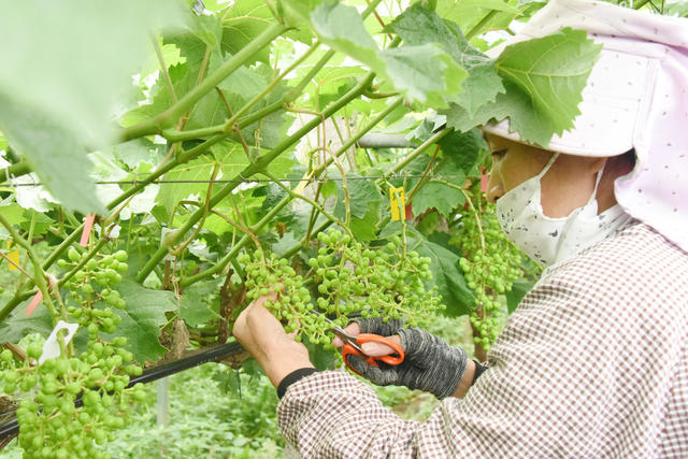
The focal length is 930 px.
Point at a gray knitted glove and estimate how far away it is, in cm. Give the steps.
Location: (417, 360)
Endpoints: (354, 320), (462, 375)
Apparent size = sqrt((462 - 354)^2 + (375 - 320)^2) = 121 px
Physical size ≈ 16.3 cm
Depth = focal length * physical size / apparent size = 930 * 16.3 / 121 = 125.3 cm
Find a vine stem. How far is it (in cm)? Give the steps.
Location: (257, 169)
Endpoints: (137, 276), (371, 72)
Apparent size = sqrt((371 - 137)^2 + (276 - 72)^2) = 310 px
Physical size ≈ 32.0 cm
Depth = focal length * physical size / apparent size = 930 * 32.0 / 310 = 96.0 cm
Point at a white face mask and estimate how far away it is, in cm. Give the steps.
Location: (550, 229)
Endpoints: (497, 215), (618, 230)
Apparent size = sqrt((618 - 497)^2 + (230 - 215)^2) = 122 px
Physical size ≈ 13.4 cm
Depth = focal length * physical size / apparent size = 930 * 13.4 / 122 = 102.1 cm
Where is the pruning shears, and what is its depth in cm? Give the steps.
Location: (362, 340)
Endpoints: (311, 311), (402, 361)
Apparent size = sqrt((402 - 311)^2 + (361 - 311)^2) = 104 px
Physical size ≈ 12.5 cm
Depth = focal length * physical size / apparent size = 930 * 12.5 / 104 = 111.8 cm
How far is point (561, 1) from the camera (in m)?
0.942
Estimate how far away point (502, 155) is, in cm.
105.4
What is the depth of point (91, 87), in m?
0.497
